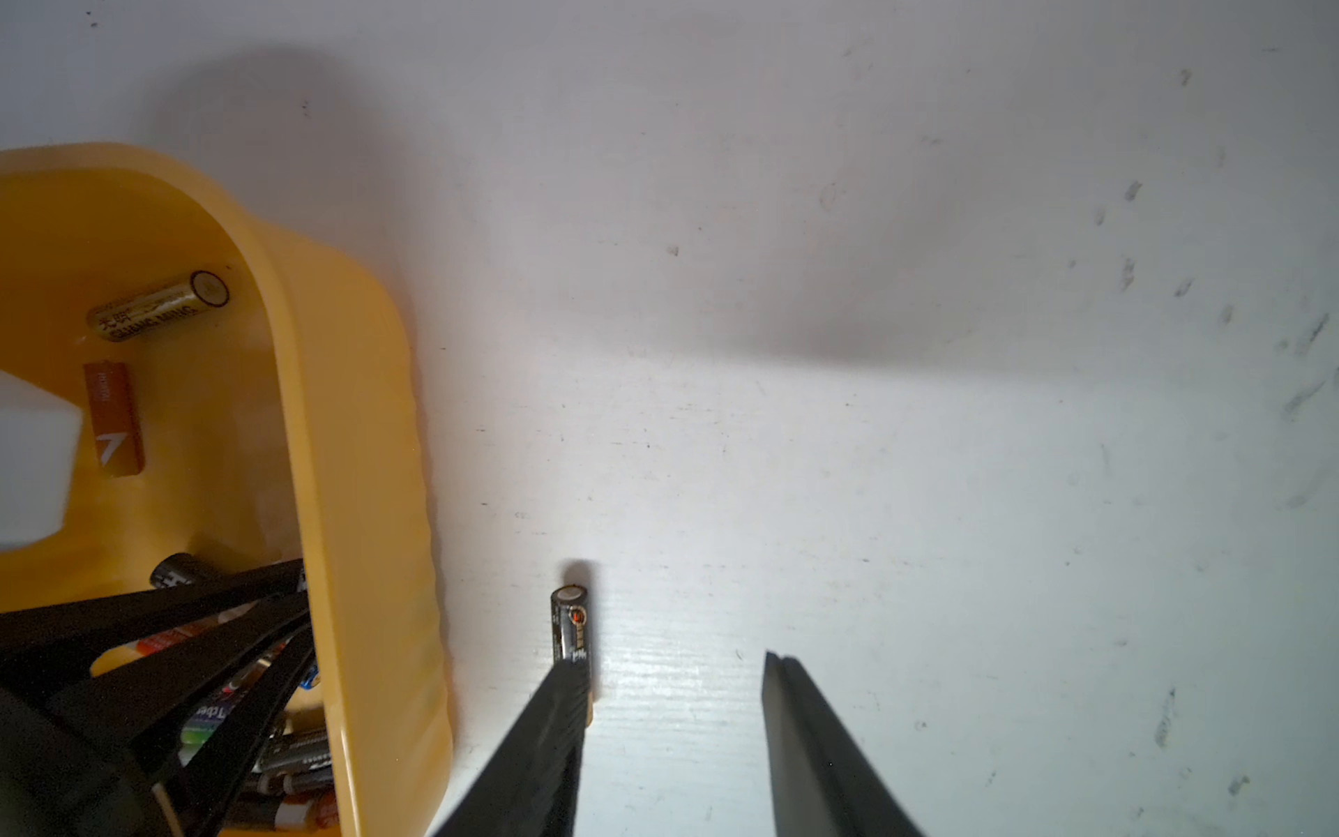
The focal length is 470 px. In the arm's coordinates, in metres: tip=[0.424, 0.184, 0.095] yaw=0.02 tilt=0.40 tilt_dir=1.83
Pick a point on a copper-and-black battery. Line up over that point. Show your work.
Copper-and-black battery: pixel (569, 614)
Where the gripper would land: (691, 545)
Gap right in the picture ≈ -0.042 m
Gap up in the picture ≈ -0.022 m
Picture right, in the arm's axes = (cos(yaw), sin(yaw)) = (cos(0.02), sin(0.02)) = (1.000, 0.020)
Picture up, in the arm's axes = (-sin(yaw), cos(yaw)) = (-0.020, 1.000)
Move = gap right × picture right + gap up × picture up = -0.042 × (1.000, 0.020) + (-0.022) × (-0.020, 1.000) = (-0.042, -0.023) m
Target = tip + move = (0.424, 0.184) + (-0.042, -0.023) = (0.382, 0.161) m
Distance to move = √((-0.042)² + (-0.023)²) = 0.048 m
Lined up before moving (within 0.02 m)? 0.048 ≥ 0.02, so no
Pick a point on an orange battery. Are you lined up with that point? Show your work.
Orange battery: pixel (118, 443)
Where the gripper would land: (691, 545)
Gap right in the picture ≈ -0.226 m
Gap up in the picture ≈ 0.033 m
Picture right, in the arm's axes = (cos(yaw), sin(yaw)) = (cos(0.02), sin(0.02)) = (1.000, 0.020)
Picture up, in the arm's axes = (-sin(yaw), cos(yaw)) = (-0.020, 1.000)
Move = gap right × picture right + gap up × picture up = -0.226 × (1.000, 0.020) + 0.033 × (-0.020, 1.000) = (-0.227, 0.028) m
Target = tip + move = (0.424, 0.184) + (-0.227, 0.028) = (0.197, 0.212) m
Distance to move = √((-0.227)² + 0.028²) = 0.229 m
Lined up (within 0.02 m)? 0.229 ≥ 0.02, so no
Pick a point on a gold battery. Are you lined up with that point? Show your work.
Gold battery: pixel (123, 318)
Where the gripper would land: (691, 545)
Gap right in the picture ≈ -0.213 m
Gap up in the picture ≈ 0.077 m
Picture right, in the arm's axes = (cos(yaw), sin(yaw)) = (cos(0.02), sin(0.02)) = (1.000, 0.020)
Picture up, in the arm's axes = (-sin(yaw), cos(yaw)) = (-0.020, 1.000)
Move = gap right × picture right + gap up × picture up = -0.213 × (1.000, 0.020) + 0.077 × (-0.020, 1.000) = (-0.215, 0.073) m
Target = tip + move = (0.424, 0.184) + (-0.215, 0.073) = (0.209, 0.257) m
Distance to move = √((-0.215)² + 0.073²) = 0.227 m
Lined up (within 0.02 m)? 0.227 ≥ 0.02, so no
